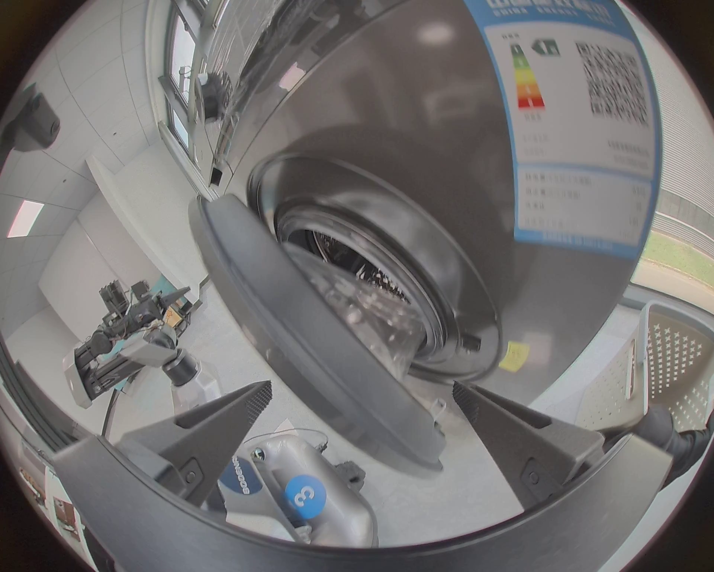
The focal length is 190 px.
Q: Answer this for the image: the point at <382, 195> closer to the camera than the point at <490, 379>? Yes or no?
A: yes
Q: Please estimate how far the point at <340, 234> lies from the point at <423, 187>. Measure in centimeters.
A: 10.5cm
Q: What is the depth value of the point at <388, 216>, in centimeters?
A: 12.7cm
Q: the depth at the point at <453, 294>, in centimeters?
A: 14.2cm
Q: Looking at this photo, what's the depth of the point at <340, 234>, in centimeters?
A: 18.3cm
